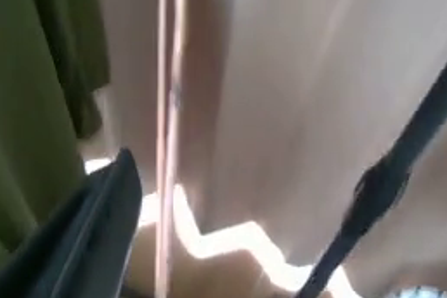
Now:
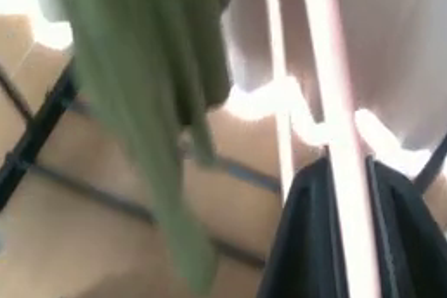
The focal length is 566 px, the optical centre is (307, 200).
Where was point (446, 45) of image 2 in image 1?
[333, 178]
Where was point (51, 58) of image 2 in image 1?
out of view
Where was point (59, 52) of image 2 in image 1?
out of view
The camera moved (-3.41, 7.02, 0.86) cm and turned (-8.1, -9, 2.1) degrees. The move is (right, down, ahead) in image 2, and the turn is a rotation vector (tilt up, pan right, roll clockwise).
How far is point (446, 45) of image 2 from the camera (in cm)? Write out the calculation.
Same point in image 1: (333, 178)
Lens distortion: small
With the camera's turn undone = (333, 178) rotated by (8.1, 9, -2.1) degrees = (422, 93)
Disparity in y = 93 − 45 = 48 px
Pixels from centre = 93 − 200 = -107 px
Depth = (focal length × move down − pixels from centre × move ahead) / disparity = (566 × 7.02 − (-107) × 0.86) / 48 = (3973.32 − (-92.02)) / 48 = 4065.34 / 48 = 84.7 cm
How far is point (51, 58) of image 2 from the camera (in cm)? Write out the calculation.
Same point in image 1: out of view, so can't triangulate
Depth by eye ≈ 108.8 cm
